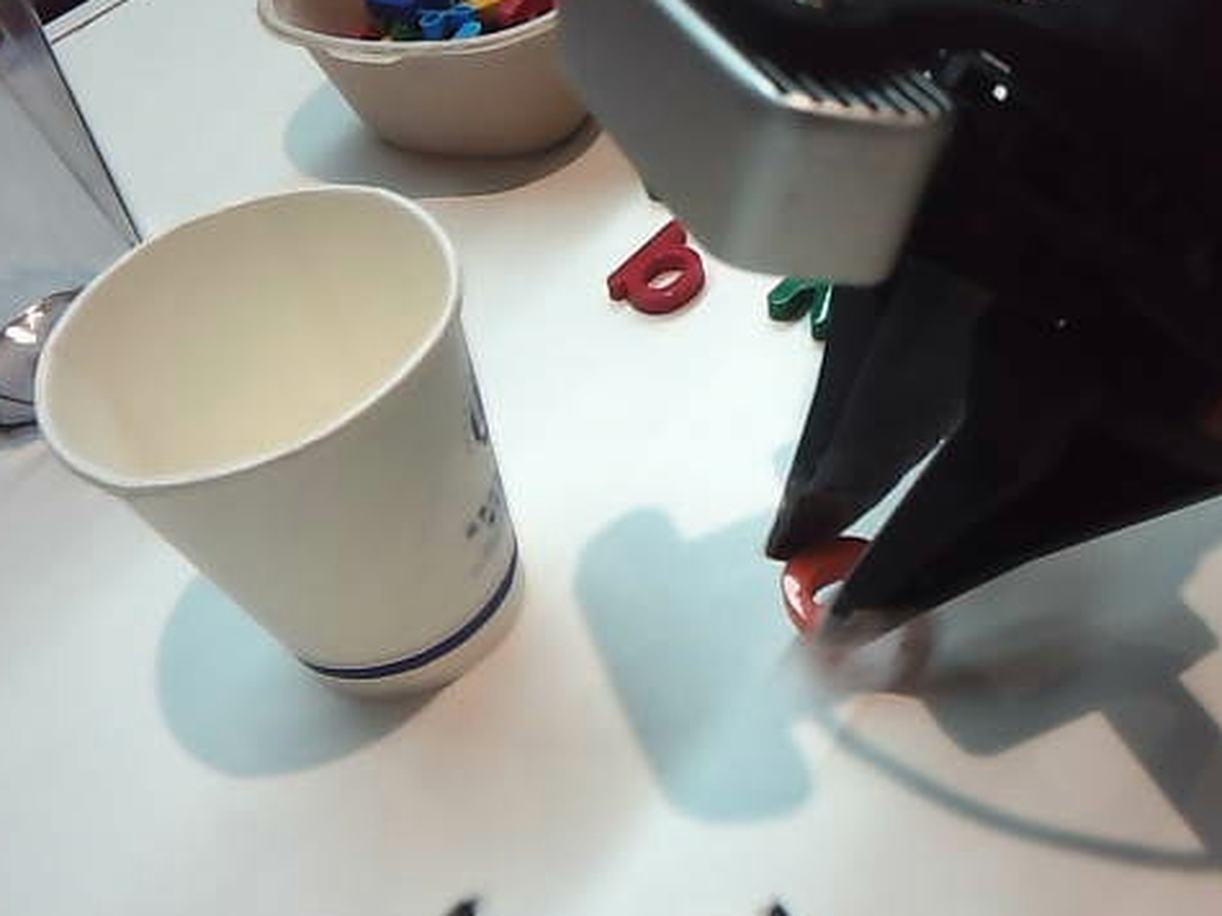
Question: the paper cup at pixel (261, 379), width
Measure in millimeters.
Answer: The paper cup at pixel (261, 379): about 62 mm.

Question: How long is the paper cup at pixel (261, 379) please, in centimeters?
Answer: Best guess, 9.2 cm.

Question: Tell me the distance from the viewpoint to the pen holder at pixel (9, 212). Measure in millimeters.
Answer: Maybe 278 mm.

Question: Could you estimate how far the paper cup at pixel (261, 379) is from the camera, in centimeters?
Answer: That's 24.2 cm.

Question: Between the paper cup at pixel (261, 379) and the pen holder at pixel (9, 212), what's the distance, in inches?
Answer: I get 3.7 in.

